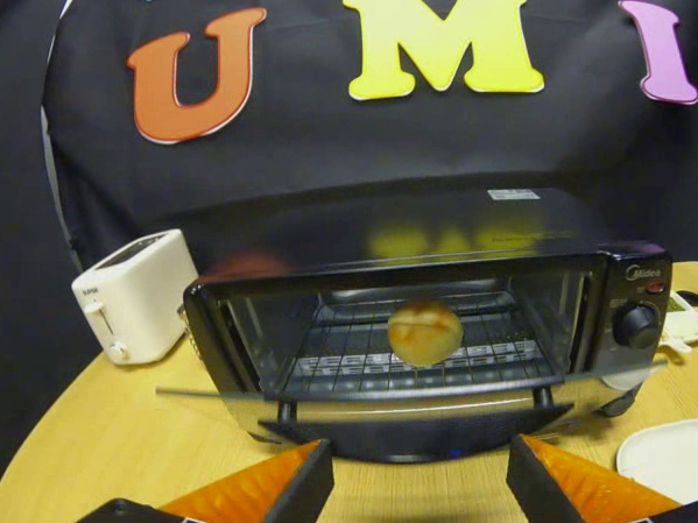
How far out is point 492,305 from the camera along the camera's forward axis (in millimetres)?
428

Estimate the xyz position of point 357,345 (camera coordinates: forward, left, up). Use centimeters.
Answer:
(39.5, -0.7, -10.3)

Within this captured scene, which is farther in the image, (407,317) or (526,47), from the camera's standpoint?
(526,47)

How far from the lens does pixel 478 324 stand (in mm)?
397

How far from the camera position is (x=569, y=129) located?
1.754 feet

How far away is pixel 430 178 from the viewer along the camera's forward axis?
0.596m

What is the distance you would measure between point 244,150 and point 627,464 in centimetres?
72.7

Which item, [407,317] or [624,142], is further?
[624,142]

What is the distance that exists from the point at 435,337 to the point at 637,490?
243 millimetres

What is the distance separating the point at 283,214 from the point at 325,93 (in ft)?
0.819

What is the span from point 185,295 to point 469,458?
0.894ft

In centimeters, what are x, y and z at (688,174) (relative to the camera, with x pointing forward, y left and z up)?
(49.1, -64.9, 22.7)

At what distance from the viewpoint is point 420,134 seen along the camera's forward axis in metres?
0.580

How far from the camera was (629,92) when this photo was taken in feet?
1.574

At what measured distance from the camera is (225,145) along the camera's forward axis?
62.8 centimetres

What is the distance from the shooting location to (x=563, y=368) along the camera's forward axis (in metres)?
0.241

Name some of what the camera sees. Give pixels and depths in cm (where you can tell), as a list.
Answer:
- white toaster [134, 295]: 45.8 cm
- glass door [408, 396]
- black electric oven [635, 277]: 18.3 cm
- white plate [690, 461]: 16.8 cm
- wooden table [82, 440]
- round golden bun [424, 332]: 31.3 cm

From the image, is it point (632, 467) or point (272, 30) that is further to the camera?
point (272, 30)
